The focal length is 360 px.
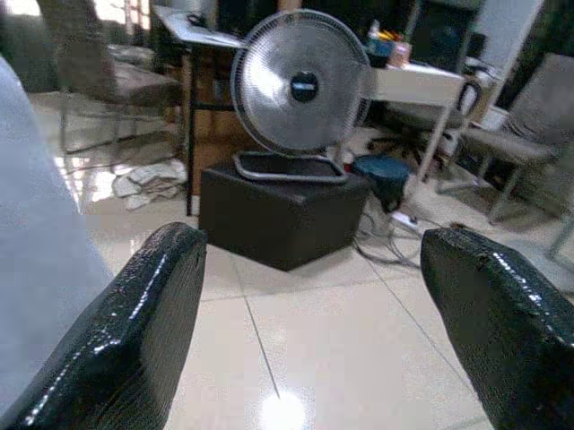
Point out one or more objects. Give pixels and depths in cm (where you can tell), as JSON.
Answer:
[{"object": "black box", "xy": [277, 210]}, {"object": "fan", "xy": [300, 85], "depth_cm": 108.9}]

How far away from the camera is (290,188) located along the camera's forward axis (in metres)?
1.147

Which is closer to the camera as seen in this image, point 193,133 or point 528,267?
point 528,267

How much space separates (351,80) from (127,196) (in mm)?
979

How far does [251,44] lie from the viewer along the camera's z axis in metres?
1.083

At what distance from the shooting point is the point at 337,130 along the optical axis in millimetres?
1164

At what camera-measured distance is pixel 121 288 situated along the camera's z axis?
2.59 inches

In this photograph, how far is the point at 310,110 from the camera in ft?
3.734

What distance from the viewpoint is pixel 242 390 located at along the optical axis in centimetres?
88.6

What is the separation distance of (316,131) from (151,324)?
3.730 ft

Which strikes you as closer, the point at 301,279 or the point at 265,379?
the point at 265,379

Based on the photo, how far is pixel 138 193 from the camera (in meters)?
1.483

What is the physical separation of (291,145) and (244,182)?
19.2cm

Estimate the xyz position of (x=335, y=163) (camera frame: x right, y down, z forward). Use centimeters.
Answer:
(17.6, -18.4, 133.9)

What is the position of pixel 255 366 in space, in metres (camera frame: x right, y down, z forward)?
(-0.085, 0.396, 0.941)

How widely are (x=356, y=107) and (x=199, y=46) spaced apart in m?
0.533

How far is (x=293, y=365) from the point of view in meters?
0.959

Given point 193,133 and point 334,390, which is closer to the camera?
point 334,390
